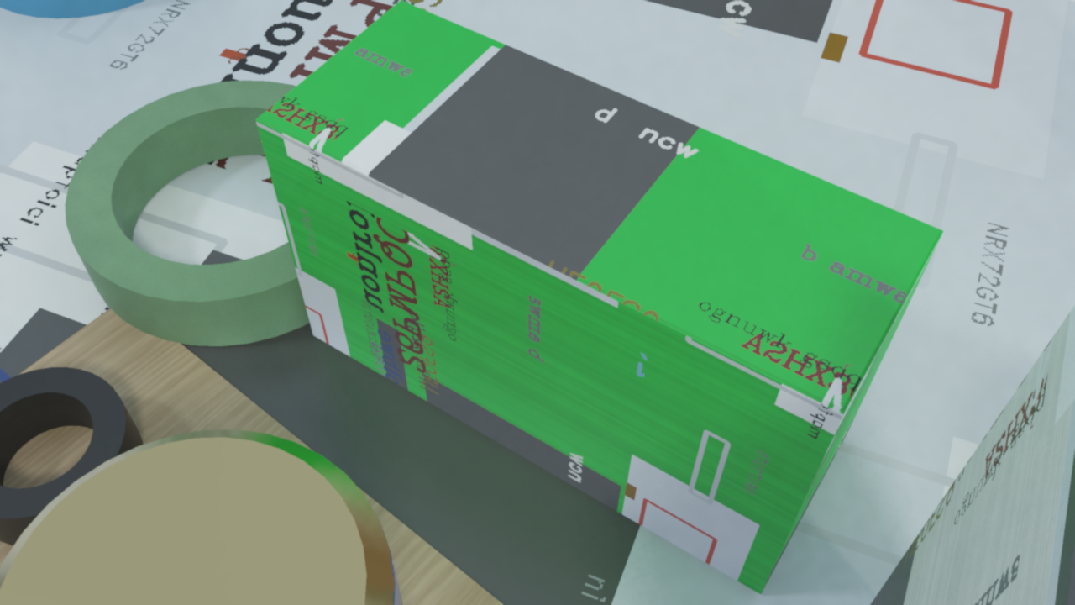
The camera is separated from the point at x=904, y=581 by 8.8 in.
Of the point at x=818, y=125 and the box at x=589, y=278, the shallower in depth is the box at x=589, y=278.
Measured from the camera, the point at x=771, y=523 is 10.4 in away.
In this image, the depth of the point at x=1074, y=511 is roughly 5.1 in.
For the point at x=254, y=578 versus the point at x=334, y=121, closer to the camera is the point at x=254, y=578.
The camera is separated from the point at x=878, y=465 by 12.6 in.
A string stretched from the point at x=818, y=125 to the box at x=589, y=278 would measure 8.4 in.
